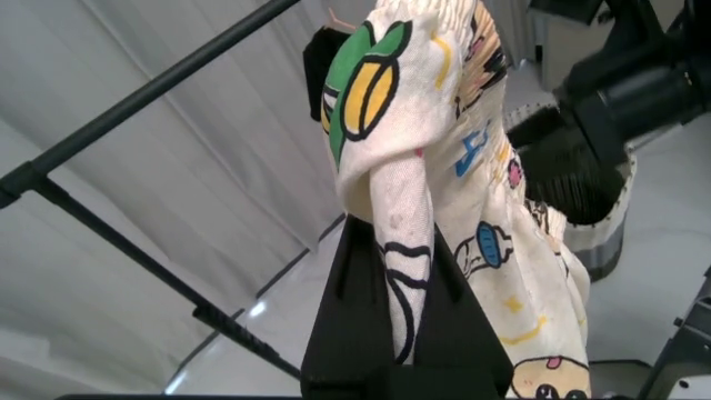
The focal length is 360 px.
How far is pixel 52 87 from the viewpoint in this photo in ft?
3.47

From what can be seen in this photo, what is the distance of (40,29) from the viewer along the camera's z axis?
3.285ft

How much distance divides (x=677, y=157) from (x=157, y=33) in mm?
1872

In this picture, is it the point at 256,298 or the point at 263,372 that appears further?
the point at 256,298

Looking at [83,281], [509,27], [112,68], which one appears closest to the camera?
[112,68]

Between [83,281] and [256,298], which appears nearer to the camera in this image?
[83,281]

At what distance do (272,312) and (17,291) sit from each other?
0.90 metres

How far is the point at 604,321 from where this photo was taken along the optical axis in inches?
41.98

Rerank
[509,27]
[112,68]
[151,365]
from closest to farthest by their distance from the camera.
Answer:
[112,68], [151,365], [509,27]

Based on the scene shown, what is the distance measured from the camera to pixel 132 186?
4.220 feet

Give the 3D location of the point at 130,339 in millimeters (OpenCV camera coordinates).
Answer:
(-916, 565, 1471)

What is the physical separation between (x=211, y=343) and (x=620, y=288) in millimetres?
1621

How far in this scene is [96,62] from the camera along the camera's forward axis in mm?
1098

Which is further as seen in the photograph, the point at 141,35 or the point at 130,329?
the point at 130,329

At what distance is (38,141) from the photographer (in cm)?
107.3

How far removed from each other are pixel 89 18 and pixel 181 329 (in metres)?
1.24

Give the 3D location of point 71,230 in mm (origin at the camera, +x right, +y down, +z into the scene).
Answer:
(-955, 96, 1210)

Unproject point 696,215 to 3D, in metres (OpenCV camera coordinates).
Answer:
(1.107, 0.041, 1.158)

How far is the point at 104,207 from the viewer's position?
1.24 m

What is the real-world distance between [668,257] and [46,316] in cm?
205.9

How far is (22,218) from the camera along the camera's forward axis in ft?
3.70

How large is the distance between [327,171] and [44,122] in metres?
1.05

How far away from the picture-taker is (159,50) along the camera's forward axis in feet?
3.89
